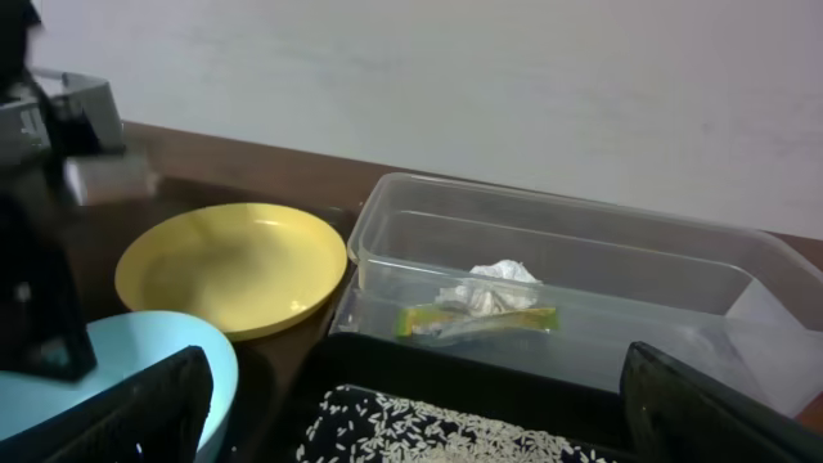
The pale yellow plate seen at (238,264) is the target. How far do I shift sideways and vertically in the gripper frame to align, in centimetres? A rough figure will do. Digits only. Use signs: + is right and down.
[-16, 11]

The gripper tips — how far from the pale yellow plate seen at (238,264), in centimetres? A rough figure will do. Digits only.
32

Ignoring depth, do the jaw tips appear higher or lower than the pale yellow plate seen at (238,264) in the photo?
lower

